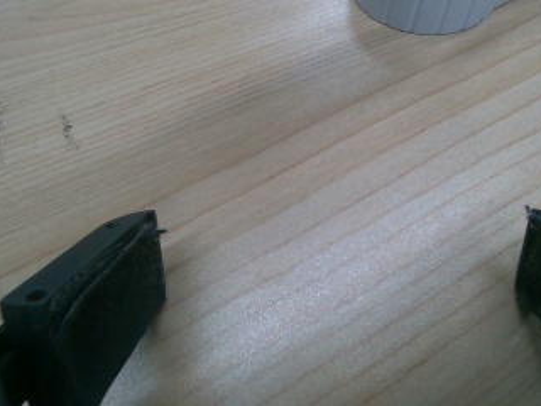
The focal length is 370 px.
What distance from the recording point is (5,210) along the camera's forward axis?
11.3 centimetres

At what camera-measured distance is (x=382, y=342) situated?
87 mm

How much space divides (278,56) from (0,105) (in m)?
0.097

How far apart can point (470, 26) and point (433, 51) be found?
2.0cm

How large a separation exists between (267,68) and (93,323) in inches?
3.94

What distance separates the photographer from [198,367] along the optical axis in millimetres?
89

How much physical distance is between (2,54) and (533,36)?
0.198 meters

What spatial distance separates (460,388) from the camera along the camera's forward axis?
0.267 feet

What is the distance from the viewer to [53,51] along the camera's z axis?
0.143m

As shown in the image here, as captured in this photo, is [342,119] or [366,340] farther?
[342,119]

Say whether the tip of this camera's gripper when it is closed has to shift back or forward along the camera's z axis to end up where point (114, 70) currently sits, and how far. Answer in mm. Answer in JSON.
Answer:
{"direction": "forward", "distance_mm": 24}

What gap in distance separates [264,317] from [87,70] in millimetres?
110

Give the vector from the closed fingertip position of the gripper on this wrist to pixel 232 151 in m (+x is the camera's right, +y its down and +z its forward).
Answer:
(-0.030, -0.024, 0.004)

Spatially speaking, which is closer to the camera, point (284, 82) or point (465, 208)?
point (465, 208)

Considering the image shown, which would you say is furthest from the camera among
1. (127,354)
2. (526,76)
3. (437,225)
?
(526,76)

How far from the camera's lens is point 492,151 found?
0.109m

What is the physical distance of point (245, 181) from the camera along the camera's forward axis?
0.364 ft

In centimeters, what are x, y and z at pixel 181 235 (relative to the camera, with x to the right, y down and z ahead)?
(-2.5, 0.9, 10.5)

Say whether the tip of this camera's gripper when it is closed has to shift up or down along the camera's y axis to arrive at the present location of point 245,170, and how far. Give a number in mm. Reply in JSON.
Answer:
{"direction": "up", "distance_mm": 18}

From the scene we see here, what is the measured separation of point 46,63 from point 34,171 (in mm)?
47

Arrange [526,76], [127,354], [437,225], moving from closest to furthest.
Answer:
1. [127,354]
2. [437,225]
3. [526,76]

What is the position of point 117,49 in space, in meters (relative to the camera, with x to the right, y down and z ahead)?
(-0.057, -0.057, 0.141)

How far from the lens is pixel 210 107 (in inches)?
4.92

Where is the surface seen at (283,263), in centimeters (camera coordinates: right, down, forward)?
(0.4, 1.6, 9.9)

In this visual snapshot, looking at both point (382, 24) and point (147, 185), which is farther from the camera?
point (382, 24)

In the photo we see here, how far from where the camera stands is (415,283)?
9.3 cm

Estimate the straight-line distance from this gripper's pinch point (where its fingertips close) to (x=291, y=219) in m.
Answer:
0.015
